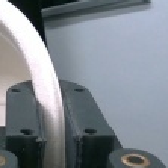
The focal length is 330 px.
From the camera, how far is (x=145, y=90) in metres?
1.61

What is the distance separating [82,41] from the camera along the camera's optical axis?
1.69 metres

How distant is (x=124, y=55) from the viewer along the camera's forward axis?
1.60 m

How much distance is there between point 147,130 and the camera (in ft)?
5.49

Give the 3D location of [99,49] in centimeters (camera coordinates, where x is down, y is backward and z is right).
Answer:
(-17.0, -166.0, 6.4)

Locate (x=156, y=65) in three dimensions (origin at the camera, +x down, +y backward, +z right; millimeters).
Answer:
(-80, -1545, 308)

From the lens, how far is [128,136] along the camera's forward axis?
5.724 feet

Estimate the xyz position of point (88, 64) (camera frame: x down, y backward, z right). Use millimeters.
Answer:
(-100, -1716, 14)

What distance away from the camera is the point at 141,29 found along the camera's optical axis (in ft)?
5.01

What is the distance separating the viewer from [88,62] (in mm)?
1714

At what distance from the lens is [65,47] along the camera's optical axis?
5.755ft

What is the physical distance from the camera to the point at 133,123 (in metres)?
1.70
